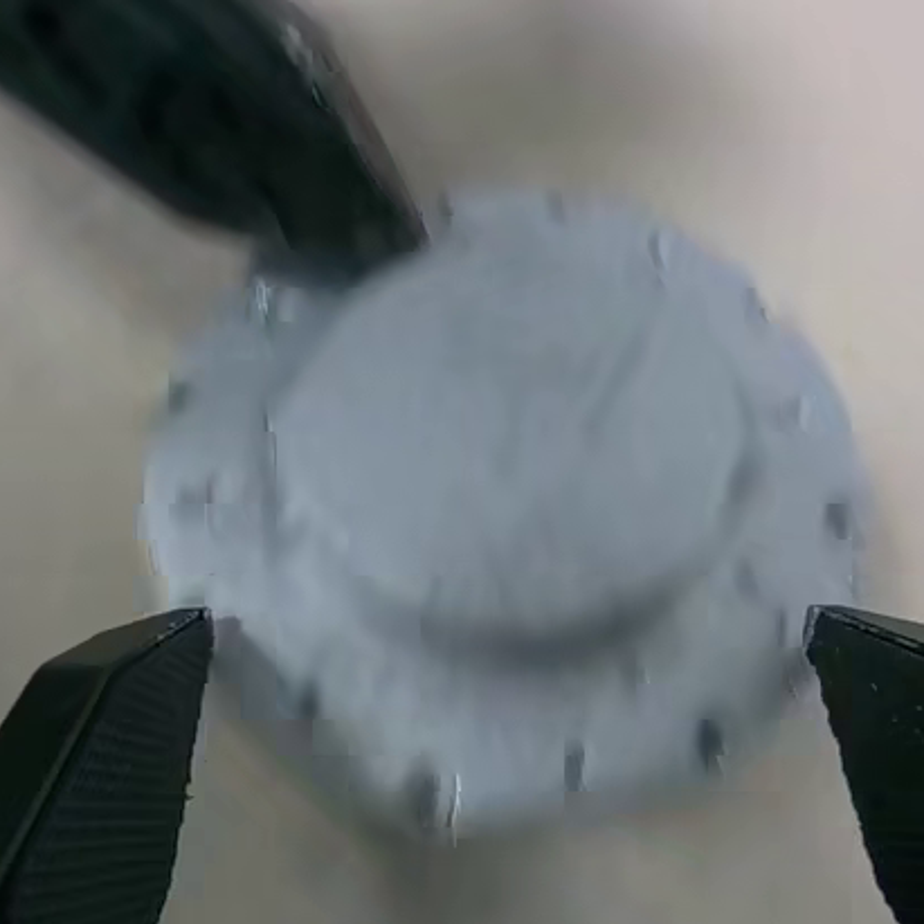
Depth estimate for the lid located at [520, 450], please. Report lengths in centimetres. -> About 11 centimetres from the camera.
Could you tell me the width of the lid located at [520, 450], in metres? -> Close to 0.08 metres.
